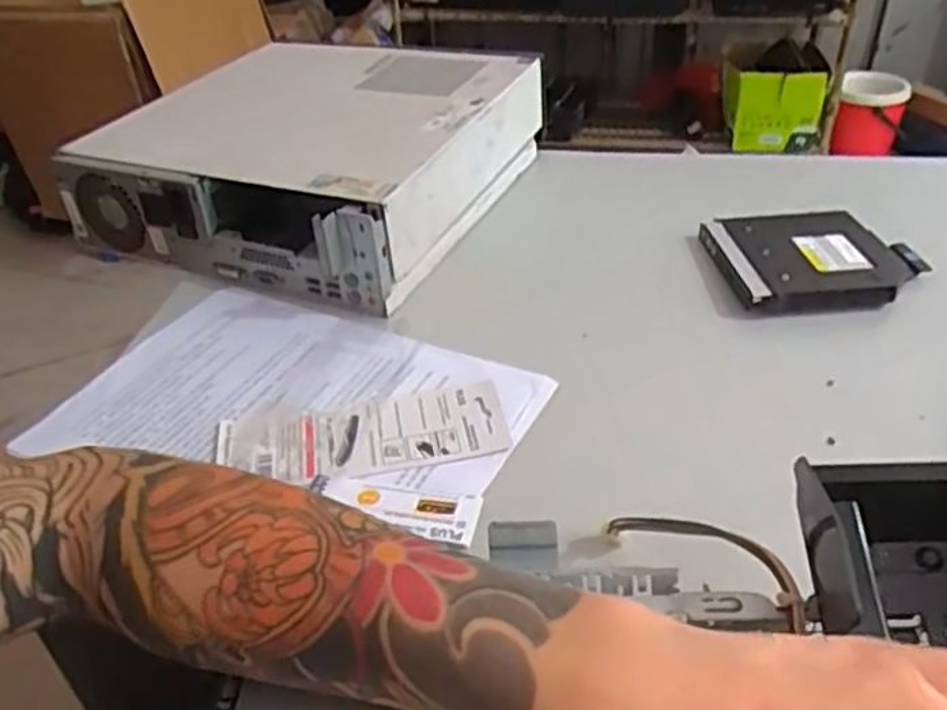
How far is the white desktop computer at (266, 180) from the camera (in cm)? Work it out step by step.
Endpoints: (55, 152), (518, 177)
True size ~ 44.1 cm
Size in pixels = sqrt((518 - 55)**2 + (177 - 152)**2) = 464 px
Focal length ~ 810 px
Depth = focal length * true size / size in pixels = 810 * 44.1 / 464 = 77.0 cm
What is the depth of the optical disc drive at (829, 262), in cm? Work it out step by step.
Endpoints: (716, 267), (918, 255)
True size ~ 16.1 cm
Size in pixels = sqrt((918 - 716)**2 + (267 - 255)**2) = 202 px
Depth = focal length * true size / size in pixels = 810 * 16.1 / 202 = 64.6 cm
